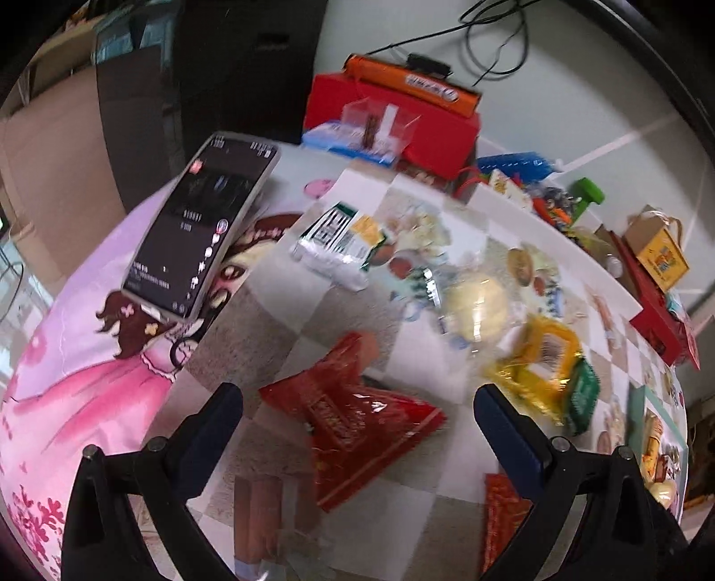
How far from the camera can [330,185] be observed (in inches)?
11.32

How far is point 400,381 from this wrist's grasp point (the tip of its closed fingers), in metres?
0.060

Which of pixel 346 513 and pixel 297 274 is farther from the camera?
pixel 297 274

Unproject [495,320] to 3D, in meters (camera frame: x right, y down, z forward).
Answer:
(0.109, 0.010, 0.195)

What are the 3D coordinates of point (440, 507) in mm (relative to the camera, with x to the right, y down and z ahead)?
(54, 128, 136)

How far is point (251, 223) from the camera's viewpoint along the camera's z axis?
0.765 feet

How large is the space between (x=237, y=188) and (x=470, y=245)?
231 millimetres

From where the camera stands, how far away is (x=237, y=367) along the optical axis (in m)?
0.149

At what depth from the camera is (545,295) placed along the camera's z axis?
0.872ft

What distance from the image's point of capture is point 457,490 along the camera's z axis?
5.67 inches

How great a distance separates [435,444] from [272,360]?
0.119 meters

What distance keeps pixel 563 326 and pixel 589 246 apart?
437 mm

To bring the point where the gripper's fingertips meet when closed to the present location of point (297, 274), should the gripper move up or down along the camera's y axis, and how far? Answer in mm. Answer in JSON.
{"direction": "up", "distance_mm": 60}

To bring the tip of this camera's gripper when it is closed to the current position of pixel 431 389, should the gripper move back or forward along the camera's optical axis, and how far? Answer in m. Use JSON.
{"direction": "forward", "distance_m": 0.051}

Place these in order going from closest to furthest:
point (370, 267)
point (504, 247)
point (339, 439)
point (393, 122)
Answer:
1. point (339, 439)
2. point (370, 267)
3. point (504, 247)
4. point (393, 122)

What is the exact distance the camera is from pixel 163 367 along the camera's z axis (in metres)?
0.144

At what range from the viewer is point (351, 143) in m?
0.359

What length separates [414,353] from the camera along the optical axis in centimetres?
19.5

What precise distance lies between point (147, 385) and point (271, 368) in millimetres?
87

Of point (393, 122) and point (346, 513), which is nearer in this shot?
point (346, 513)

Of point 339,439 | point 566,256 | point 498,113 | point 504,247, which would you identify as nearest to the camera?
point 339,439

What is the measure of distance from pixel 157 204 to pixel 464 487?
0.369 m

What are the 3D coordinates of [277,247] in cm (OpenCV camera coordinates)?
(-5.8, -4.4, 19.2)

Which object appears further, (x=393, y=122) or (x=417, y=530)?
(x=393, y=122)

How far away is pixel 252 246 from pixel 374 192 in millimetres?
144

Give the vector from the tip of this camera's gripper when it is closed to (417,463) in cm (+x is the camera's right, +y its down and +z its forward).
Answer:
(3.9, 6.4, 2.1)

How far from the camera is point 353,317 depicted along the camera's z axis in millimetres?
200
